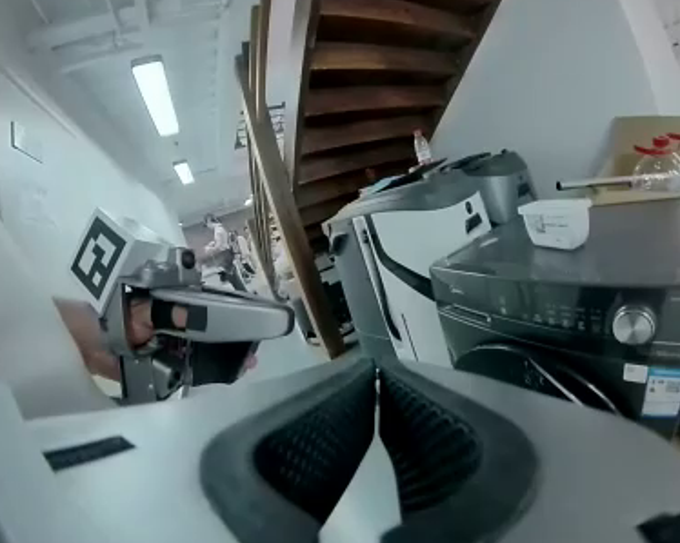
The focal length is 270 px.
Operator: Who is nearer to the camera, the point at <526, 287> or the point at <408, 162>? Tell me briefly.
Robot: The nearer one is the point at <526, 287>.
Operator: Who is nearer to the camera, the point at <180, 349> or the point at <471, 9>? Tell me briefly.
Robot: The nearer one is the point at <180, 349>.
Operator: Who is nearer to the camera, the point at <390, 104> or the point at <384, 144>? Tell me briefly.
Robot: The nearer one is the point at <390, 104>.
